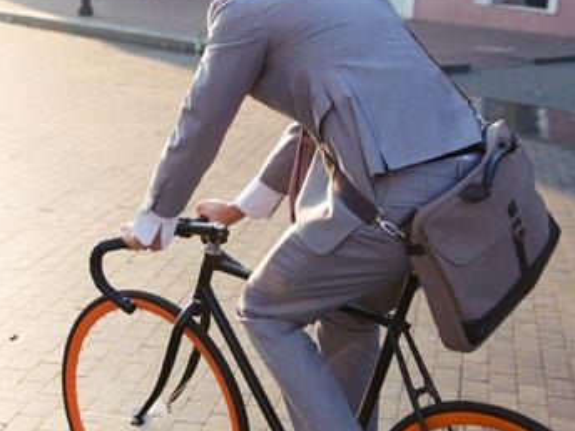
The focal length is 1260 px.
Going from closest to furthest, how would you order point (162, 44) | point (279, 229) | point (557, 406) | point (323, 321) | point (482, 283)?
point (482, 283)
point (323, 321)
point (557, 406)
point (279, 229)
point (162, 44)

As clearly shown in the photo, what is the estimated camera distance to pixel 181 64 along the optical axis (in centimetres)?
1816

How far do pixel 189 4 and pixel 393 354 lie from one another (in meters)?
26.5

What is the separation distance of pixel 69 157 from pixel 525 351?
534cm

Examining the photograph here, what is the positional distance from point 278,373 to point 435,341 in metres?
2.85

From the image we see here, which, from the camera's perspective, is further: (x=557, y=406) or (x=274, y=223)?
(x=274, y=223)

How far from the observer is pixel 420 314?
6.25 m

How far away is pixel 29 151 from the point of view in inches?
408

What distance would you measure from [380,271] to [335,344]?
46 cm

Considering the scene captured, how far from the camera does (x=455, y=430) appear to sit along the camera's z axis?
9.96 ft

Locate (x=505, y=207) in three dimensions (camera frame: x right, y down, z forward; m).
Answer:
(0.50, -0.02, 2.87)

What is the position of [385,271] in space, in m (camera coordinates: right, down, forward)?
(0.24, 0.14, 3.03)

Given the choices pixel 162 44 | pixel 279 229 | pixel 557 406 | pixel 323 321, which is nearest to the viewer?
pixel 323 321

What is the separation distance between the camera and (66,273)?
674 centimetres

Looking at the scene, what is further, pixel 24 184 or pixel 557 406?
pixel 24 184

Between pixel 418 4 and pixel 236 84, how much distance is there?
22492 millimetres

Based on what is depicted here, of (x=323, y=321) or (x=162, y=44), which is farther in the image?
(x=162, y=44)

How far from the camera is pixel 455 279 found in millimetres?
2845

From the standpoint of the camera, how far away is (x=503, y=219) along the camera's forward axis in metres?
2.87

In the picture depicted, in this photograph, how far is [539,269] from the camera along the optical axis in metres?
2.95

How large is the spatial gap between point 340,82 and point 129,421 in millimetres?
1609

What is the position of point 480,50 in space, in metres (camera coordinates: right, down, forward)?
(3.00, -2.55, 19.61)

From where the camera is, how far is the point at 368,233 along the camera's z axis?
2.96 m
